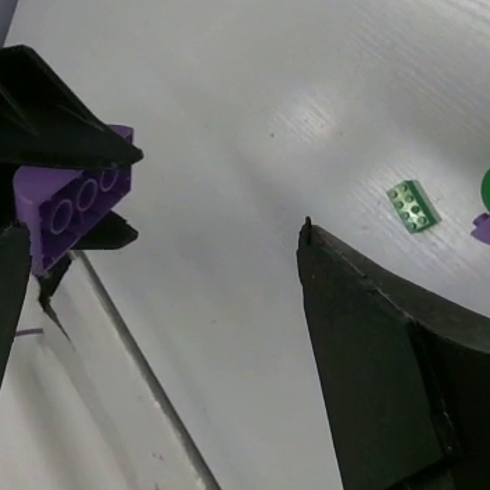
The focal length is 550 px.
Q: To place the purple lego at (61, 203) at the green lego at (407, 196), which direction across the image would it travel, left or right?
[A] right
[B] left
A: [A] right
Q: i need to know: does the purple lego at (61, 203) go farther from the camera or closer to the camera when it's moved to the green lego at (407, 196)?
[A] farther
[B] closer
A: [A] farther
